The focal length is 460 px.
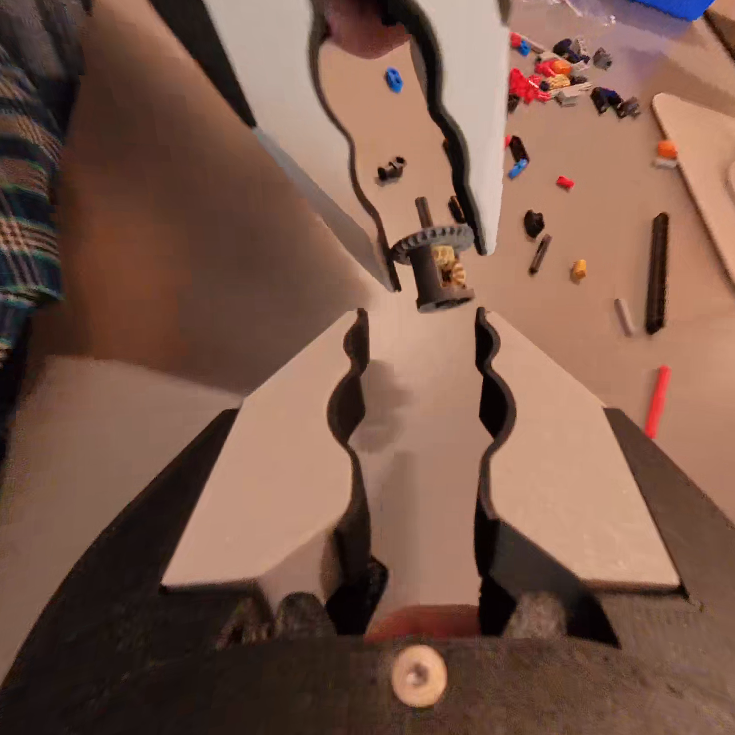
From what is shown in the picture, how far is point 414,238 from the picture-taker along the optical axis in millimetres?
144

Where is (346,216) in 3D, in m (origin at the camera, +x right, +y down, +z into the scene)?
(-0.005, -0.047, 0.141)

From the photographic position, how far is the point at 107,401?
161 millimetres

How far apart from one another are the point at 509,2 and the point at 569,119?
0.776ft

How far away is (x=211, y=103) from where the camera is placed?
227 millimetres

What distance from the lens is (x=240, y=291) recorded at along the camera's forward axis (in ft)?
0.62

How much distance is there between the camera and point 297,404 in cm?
9.6

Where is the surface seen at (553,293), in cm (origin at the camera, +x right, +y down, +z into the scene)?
(10.0, -4.1, 23.3)

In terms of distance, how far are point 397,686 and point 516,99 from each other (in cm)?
33.4

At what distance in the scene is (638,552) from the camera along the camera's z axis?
0.06 metres

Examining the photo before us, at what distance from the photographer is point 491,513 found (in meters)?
0.07

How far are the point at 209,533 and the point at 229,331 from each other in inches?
4.66

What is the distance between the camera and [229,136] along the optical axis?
22.1 cm

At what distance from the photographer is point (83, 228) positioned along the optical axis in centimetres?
18.4

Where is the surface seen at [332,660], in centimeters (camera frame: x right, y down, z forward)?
(-0.3, 3.2, 5.2)
